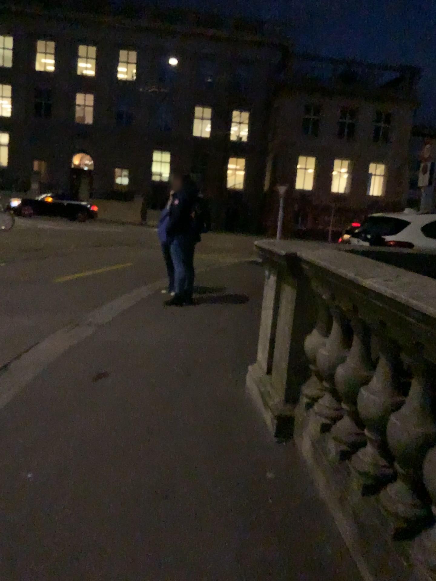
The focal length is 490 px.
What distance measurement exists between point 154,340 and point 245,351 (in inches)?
34.8

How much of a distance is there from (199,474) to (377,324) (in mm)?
1134

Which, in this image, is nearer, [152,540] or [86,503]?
[152,540]

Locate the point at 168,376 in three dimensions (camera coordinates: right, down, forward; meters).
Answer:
(-0.37, 0.69, 3.64)

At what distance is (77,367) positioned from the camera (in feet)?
12.2

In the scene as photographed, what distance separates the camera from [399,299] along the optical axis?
151 cm

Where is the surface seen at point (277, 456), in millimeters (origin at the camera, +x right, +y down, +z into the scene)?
(316, 907, 2566)

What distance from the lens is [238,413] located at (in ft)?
10.1

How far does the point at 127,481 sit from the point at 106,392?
1067mm

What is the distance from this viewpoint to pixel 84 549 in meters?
1.80

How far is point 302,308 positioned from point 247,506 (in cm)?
102

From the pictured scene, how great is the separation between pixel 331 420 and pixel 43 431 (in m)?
1.56

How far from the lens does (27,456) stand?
7.96ft

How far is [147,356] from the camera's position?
4.11m

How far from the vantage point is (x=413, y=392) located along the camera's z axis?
1624 millimetres

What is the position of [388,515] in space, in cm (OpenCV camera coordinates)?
(61, 82, 172)

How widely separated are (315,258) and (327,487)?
3.35ft

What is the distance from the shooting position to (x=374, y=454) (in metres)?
1.89

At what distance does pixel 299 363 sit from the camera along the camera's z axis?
2666 millimetres
